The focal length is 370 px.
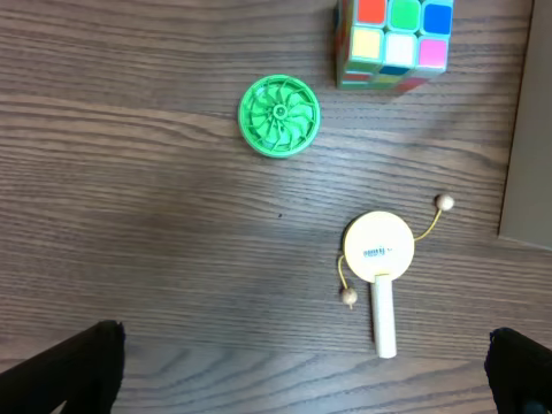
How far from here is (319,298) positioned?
0.878 feet

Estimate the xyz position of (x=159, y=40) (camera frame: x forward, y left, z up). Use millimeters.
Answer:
(252, 76, 109)

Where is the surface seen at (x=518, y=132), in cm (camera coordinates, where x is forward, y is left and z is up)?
(25.6, -17.6, 5.4)

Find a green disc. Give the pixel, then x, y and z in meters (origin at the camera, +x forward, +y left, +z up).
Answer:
[280, 114], at (0.234, -0.003, 0.058)

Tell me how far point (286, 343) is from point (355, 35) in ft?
0.680

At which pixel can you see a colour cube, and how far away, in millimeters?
[397,40], 199 millimeters

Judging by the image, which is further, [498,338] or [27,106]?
[27,106]

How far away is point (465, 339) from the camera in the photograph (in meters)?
0.273

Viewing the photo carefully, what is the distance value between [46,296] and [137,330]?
64 mm

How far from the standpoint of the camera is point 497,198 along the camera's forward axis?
26.4cm

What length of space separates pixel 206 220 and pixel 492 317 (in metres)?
0.227

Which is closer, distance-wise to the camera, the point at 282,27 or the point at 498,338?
the point at 498,338

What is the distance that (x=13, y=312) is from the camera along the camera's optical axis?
264 millimetres

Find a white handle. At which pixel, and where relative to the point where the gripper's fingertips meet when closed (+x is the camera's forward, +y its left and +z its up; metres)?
(384, 317), offset (0.160, -0.069, -0.044)

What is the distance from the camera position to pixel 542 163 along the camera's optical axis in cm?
22.7

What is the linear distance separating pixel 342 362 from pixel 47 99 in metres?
0.270

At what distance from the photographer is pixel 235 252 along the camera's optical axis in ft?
0.865

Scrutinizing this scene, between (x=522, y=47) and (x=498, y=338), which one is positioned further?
(x=522, y=47)

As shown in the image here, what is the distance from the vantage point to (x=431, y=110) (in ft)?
0.847

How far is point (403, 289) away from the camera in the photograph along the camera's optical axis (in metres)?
0.268
